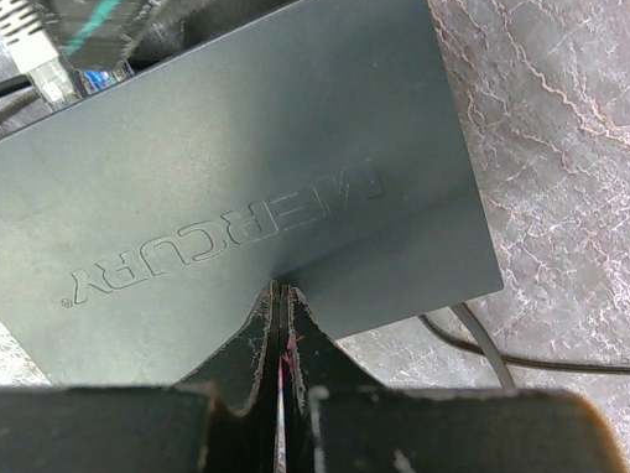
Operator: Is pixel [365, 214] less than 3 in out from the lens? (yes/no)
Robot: no
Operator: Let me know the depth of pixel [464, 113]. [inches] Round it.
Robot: about 6 in
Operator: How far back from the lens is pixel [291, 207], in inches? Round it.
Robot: about 5 in
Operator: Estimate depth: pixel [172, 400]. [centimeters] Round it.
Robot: about 3 cm
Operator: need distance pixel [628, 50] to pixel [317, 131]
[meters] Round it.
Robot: about 0.11 m
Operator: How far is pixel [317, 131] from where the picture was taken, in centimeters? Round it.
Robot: about 13 cm
